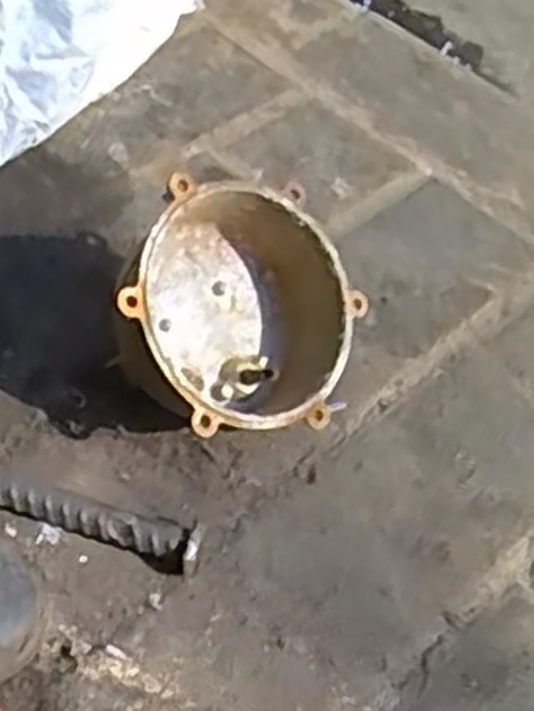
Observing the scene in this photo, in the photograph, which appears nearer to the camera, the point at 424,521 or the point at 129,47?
the point at 424,521

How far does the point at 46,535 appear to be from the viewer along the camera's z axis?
0.532 meters

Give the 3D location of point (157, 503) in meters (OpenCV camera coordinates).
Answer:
(-0.064, 0.086, 0.560)

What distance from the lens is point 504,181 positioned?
807 mm

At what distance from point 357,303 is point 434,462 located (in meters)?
0.108

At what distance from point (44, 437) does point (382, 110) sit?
44.4 cm

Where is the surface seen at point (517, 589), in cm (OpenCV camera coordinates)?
(14.2, 13.4, 56.8)

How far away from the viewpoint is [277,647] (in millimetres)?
520

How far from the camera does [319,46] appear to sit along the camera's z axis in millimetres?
903

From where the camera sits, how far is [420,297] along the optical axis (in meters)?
0.702

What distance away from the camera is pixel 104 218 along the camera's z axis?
707mm

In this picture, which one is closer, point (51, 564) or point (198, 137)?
point (51, 564)

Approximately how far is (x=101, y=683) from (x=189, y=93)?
20.10 inches

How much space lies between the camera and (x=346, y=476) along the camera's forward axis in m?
0.592

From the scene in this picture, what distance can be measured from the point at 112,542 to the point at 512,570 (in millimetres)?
232

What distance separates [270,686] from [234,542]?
85mm

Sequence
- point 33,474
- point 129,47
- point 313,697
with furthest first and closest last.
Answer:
point 129,47 → point 33,474 → point 313,697

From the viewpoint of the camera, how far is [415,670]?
525mm

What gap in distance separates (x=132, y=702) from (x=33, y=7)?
47.5 cm

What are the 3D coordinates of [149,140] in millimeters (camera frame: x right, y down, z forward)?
(-95, -173, 779)

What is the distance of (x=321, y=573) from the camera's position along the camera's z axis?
55.0 cm

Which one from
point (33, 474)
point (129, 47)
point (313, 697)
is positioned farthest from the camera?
point (129, 47)

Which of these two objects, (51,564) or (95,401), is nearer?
(51,564)
